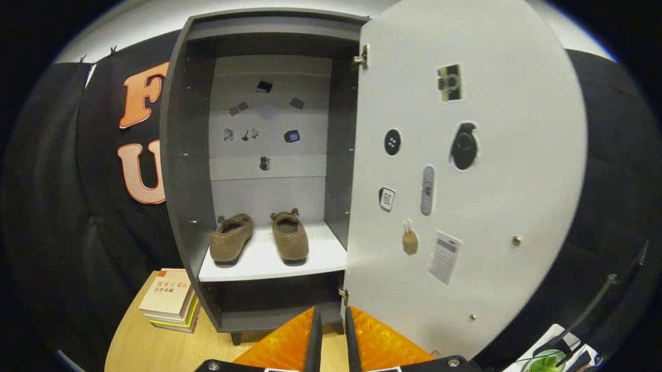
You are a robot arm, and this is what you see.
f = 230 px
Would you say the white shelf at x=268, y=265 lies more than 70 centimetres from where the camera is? no
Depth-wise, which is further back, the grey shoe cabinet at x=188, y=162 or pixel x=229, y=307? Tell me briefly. pixel x=229, y=307
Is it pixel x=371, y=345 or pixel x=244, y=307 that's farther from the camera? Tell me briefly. My answer is pixel x=244, y=307.
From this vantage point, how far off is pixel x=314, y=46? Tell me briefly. Roughly 48.9 centimetres.
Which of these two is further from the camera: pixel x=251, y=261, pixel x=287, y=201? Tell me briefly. It would be pixel x=287, y=201.
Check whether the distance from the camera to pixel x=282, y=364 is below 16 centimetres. yes
